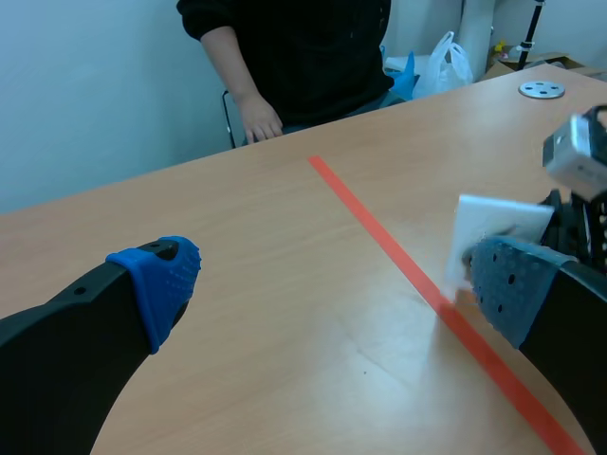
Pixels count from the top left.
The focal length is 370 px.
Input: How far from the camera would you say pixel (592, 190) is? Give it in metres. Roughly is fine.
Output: 0.23 metres
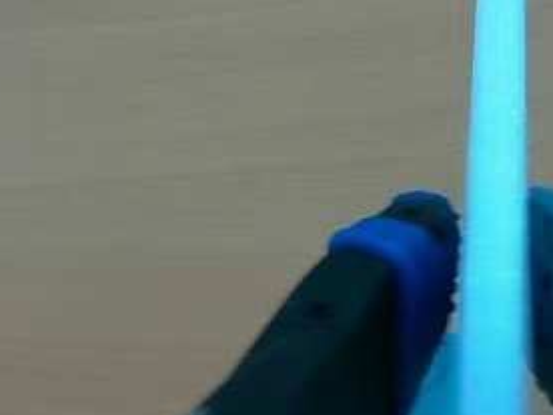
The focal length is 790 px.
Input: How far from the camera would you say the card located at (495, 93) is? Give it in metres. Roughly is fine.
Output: 0.10 metres
